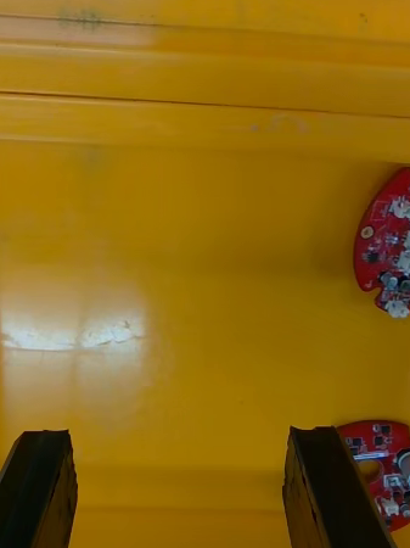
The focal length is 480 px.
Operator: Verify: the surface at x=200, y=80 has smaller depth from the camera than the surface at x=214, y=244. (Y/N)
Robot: Y
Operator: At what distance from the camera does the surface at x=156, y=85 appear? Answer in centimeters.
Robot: 14.3 cm
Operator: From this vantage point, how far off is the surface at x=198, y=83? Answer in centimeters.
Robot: 14.4 cm
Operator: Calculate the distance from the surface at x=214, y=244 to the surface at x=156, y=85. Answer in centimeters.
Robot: 11.4 cm
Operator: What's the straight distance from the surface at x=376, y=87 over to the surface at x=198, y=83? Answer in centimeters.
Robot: 5.6 cm
